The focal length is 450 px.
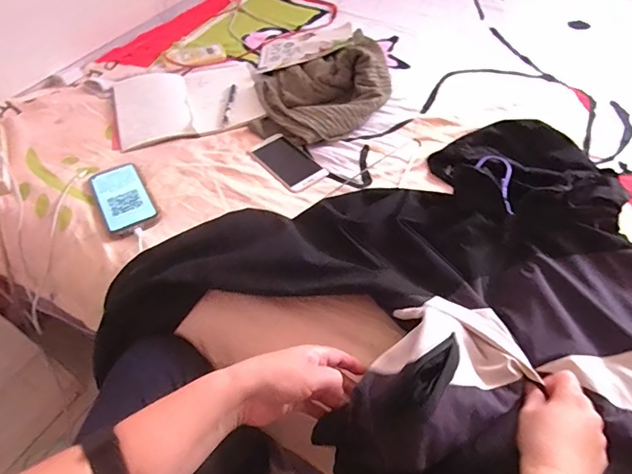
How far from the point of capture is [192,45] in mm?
1035

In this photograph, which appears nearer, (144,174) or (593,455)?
(593,455)

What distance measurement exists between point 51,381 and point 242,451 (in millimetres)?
496

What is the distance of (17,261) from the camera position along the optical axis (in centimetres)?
74.7

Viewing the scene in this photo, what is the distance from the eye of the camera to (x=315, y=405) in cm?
47.6

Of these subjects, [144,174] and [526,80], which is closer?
[144,174]

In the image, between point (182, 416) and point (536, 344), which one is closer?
point (182, 416)

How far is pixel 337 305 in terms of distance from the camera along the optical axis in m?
0.547

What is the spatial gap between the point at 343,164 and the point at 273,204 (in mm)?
145

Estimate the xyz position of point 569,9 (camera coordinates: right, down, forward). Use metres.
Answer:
(0.593, -0.531, 1.023)

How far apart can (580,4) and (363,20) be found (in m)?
0.516

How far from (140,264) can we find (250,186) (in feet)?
0.683

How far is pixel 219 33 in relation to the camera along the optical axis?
1.066m

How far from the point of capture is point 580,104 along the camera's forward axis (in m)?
0.798

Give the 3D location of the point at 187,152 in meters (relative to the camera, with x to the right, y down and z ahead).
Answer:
(-0.226, -0.149, 0.801)

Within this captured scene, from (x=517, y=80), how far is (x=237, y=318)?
27.86 inches

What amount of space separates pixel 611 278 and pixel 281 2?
3.249 ft

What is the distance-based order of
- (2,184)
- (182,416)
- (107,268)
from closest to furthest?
(182,416) → (107,268) → (2,184)

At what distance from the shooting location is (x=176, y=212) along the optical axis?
2.314 feet

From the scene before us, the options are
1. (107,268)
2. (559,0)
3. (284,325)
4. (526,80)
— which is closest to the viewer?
(284,325)

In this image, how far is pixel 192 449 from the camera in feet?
1.207

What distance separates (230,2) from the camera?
1.158 metres

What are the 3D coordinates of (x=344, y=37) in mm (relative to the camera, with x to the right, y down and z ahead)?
(61, -418, 937)
